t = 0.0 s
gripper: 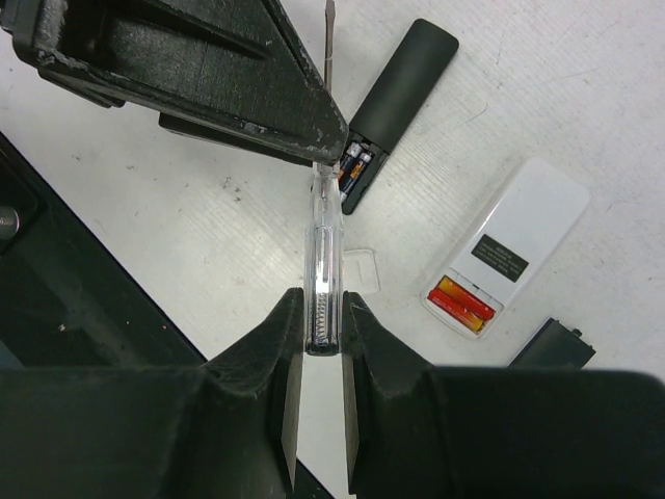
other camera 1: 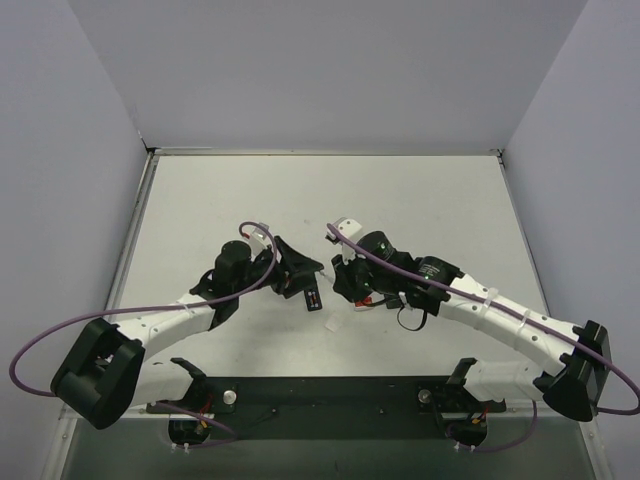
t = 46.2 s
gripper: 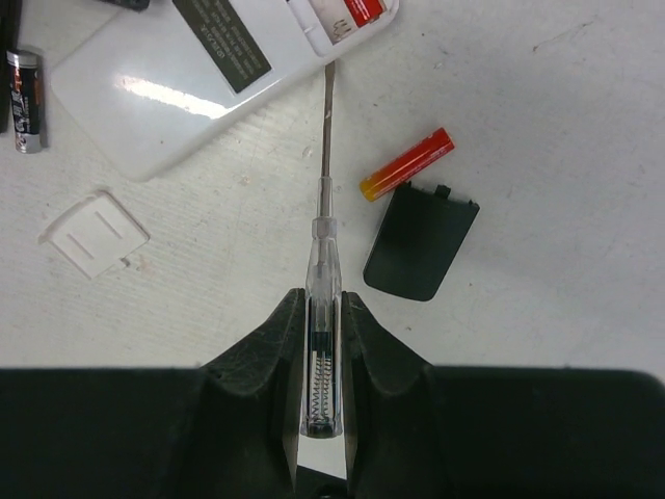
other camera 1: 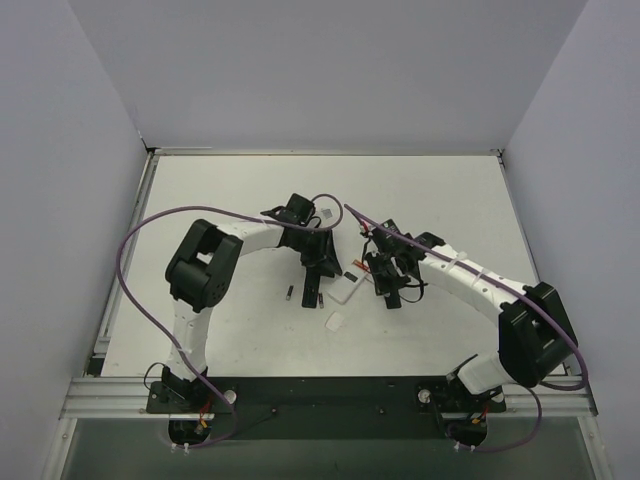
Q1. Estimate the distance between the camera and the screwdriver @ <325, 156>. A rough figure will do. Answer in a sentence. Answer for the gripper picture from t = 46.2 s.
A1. Its depth is about 18 centimeters.

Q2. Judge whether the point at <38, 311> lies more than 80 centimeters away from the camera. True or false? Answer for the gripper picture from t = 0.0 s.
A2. false

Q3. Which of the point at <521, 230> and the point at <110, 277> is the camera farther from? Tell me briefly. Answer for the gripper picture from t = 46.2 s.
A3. the point at <110, 277>

